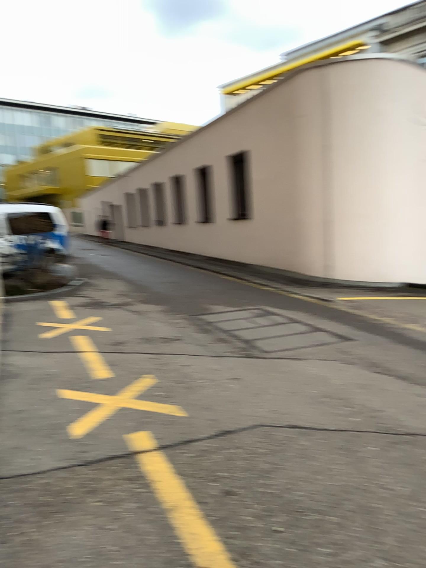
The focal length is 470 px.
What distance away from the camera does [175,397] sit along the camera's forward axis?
3869 mm

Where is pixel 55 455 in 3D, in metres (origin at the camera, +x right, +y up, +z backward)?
(-0.99, -1.12, -2.96)

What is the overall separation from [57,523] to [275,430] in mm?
1532

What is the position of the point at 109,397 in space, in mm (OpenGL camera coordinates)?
(-853, -986, -3877)

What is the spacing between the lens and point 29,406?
3715 mm

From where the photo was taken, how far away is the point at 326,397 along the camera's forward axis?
149 inches

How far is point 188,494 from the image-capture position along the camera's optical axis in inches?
99.1

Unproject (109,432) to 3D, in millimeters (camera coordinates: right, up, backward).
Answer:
(-715, -1071, -3248)

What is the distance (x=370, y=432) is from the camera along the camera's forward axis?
3.17 meters

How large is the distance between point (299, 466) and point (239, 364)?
75.7 inches

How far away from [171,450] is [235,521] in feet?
2.66

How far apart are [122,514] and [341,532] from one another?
42.0 inches

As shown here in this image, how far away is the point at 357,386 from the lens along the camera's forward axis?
158 inches

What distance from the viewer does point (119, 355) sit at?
5.00 meters

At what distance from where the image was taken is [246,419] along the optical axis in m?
3.43

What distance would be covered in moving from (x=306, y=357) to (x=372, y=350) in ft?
2.42

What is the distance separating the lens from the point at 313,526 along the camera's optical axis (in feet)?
7.36
